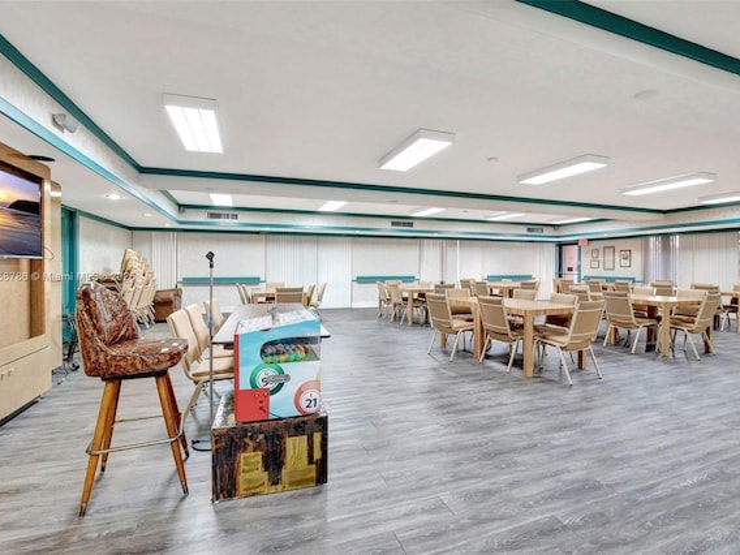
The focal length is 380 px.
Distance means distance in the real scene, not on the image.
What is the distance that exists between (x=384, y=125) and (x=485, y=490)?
10.8 feet

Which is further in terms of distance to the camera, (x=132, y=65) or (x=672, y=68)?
(x=132, y=65)

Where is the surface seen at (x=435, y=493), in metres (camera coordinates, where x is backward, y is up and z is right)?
(-2.07, -1.18, 0.36)

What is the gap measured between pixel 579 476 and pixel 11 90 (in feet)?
14.0

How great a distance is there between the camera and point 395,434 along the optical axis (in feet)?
9.23

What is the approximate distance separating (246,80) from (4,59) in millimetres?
1420

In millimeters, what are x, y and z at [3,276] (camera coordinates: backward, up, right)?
(-3227, 5, -2959)

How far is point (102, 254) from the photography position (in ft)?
26.1

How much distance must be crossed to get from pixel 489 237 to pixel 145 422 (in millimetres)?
11047

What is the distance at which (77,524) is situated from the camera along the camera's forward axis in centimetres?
189

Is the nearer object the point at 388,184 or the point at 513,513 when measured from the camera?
the point at 513,513

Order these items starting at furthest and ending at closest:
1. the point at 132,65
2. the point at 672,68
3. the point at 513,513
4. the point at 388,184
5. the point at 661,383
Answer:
the point at 388,184
the point at 661,383
the point at 132,65
the point at 672,68
the point at 513,513

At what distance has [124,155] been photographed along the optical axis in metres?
5.01

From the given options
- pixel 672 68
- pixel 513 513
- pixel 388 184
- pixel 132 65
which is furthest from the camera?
pixel 388 184

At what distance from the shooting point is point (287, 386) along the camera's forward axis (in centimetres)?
213

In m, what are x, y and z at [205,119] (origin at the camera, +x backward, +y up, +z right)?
(-3.67, 1.49, -1.54)

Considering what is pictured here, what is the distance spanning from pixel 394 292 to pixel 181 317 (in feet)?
20.2

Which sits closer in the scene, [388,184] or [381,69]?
[381,69]

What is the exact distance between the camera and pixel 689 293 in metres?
6.10

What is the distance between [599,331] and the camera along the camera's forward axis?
23.8 feet

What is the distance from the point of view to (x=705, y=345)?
5471mm

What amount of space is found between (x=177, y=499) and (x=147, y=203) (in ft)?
18.1

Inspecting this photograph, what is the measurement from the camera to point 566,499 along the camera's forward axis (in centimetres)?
199
